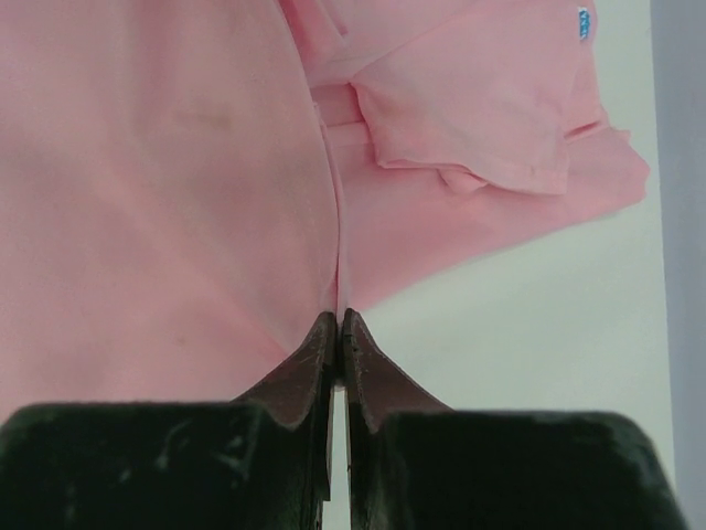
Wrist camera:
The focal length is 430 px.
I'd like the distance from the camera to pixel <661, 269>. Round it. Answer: That's 0.38 meters.
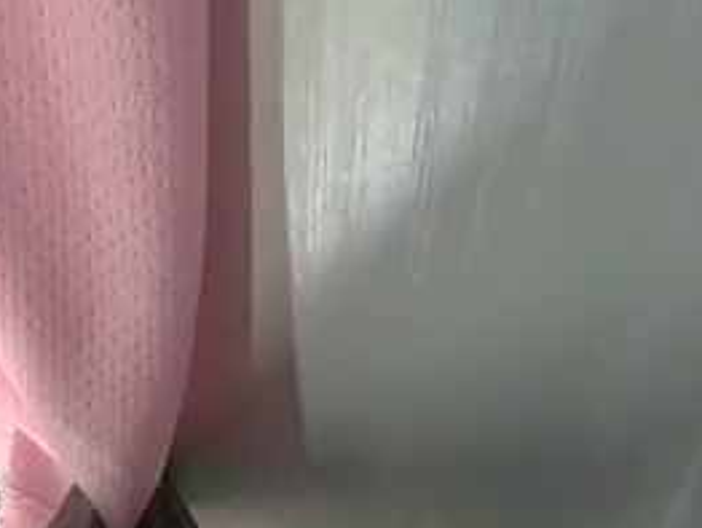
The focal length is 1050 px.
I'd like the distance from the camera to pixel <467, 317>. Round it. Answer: That's 0.08 meters.
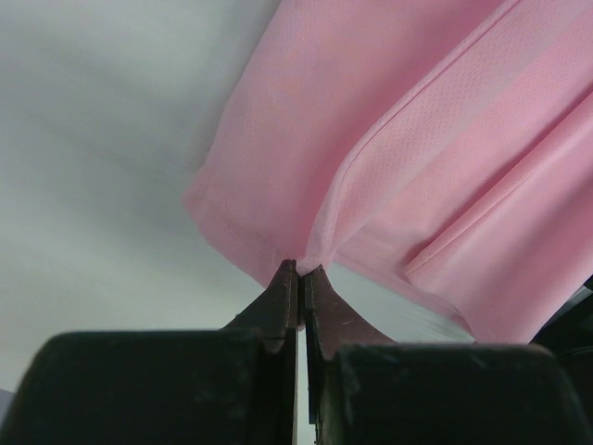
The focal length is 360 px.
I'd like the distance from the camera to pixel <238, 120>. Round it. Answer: That's 0.16 meters.
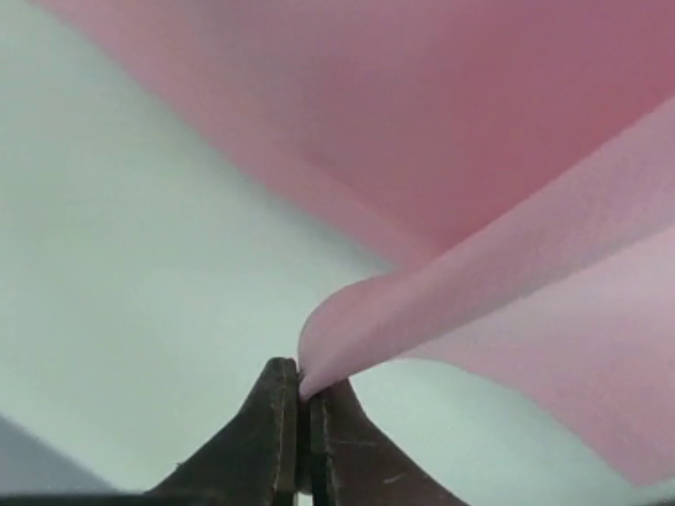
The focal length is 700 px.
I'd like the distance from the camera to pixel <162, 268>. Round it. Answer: That's 0.23 meters.
